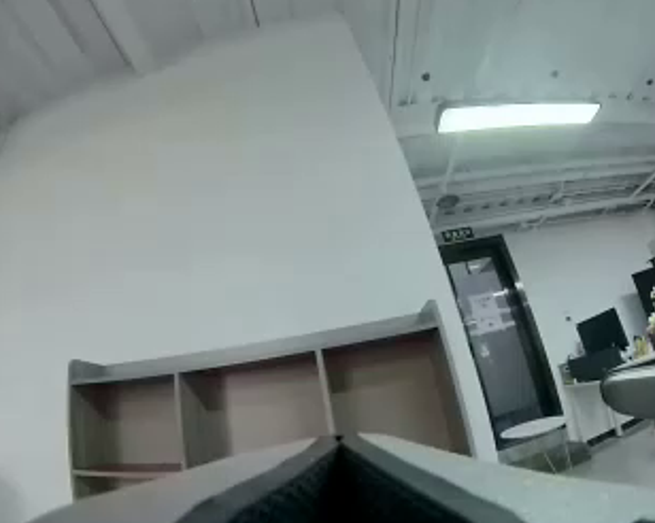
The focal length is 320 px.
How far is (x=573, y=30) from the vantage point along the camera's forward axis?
1.611 meters

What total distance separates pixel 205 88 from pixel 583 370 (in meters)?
3.823

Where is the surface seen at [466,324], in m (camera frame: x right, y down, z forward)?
(1.563, 0.695, 3.389)

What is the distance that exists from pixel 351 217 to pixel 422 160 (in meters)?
1.997

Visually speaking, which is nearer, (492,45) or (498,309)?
(492,45)

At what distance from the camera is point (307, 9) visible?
146.2 centimetres

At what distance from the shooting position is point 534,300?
3.386 m

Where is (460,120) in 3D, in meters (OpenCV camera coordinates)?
(0.776, -0.840, 1.740)

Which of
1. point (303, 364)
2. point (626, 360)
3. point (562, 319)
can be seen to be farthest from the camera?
point (562, 319)

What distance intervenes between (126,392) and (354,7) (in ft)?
6.523

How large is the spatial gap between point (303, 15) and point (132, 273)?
153.5 centimetres

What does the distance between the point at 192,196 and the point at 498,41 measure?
209.0 centimetres

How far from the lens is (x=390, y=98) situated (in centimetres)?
206.3

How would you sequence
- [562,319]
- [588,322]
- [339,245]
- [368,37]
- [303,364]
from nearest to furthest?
[303,364] < [339,245] < [368,37] < [588,322] < [562,319]

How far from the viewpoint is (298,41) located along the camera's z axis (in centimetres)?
136.4

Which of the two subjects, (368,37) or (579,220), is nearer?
(368,37)

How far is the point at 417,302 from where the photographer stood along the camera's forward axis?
2.597 feet

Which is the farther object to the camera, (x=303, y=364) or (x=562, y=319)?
(x=562, y=319)

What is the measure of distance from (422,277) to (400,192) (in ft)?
0.914

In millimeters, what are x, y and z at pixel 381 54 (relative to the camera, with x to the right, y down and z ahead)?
(323, -1259, 1759)

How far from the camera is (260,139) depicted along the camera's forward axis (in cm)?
108.4

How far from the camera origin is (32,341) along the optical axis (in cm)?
83.4

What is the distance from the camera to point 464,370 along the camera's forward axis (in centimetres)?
70.6
